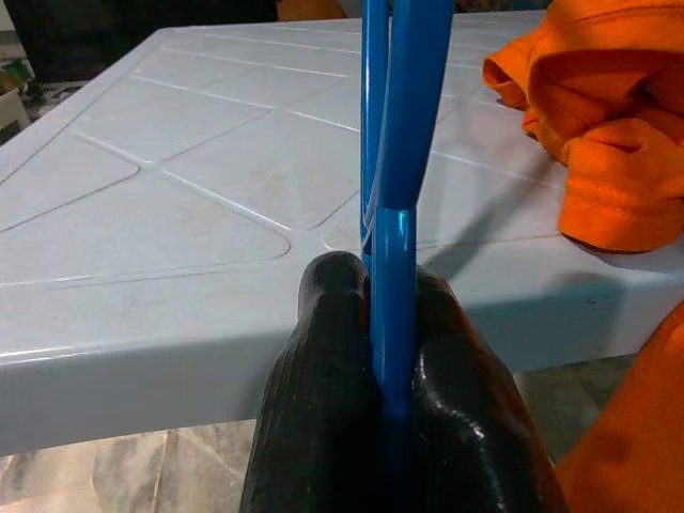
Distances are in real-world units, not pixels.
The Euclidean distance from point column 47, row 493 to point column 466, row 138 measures 0.990 meters.
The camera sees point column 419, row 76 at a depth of 0.056 meters.
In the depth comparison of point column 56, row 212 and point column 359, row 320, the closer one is point column 359, row 320.
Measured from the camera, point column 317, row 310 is 0.072 meters away.
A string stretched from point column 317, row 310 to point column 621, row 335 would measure 0.151 meters.
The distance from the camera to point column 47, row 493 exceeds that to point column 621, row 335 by 0.648 meters.
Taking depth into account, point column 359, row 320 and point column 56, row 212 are 0.198 meters apart.
